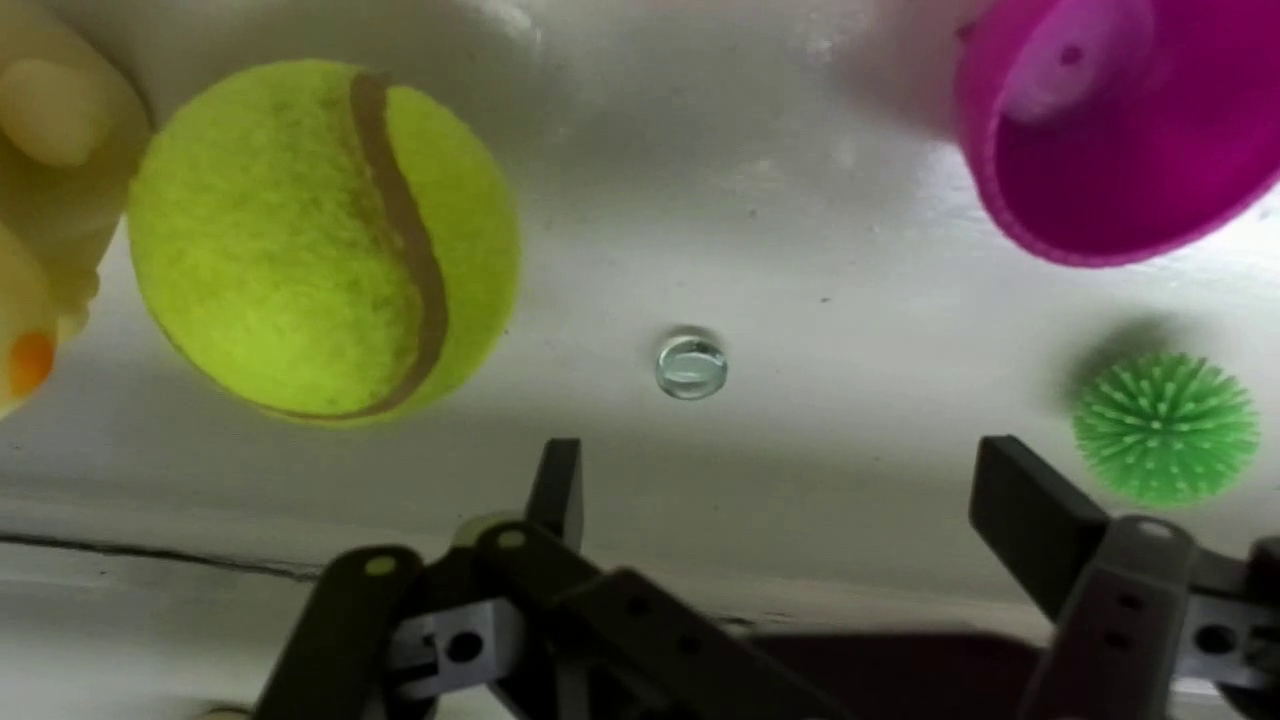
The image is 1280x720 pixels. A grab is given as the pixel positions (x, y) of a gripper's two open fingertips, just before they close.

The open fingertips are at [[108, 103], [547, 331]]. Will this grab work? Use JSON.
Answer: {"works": true}

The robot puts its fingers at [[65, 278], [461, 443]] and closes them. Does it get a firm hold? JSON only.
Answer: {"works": false, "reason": "slips"}

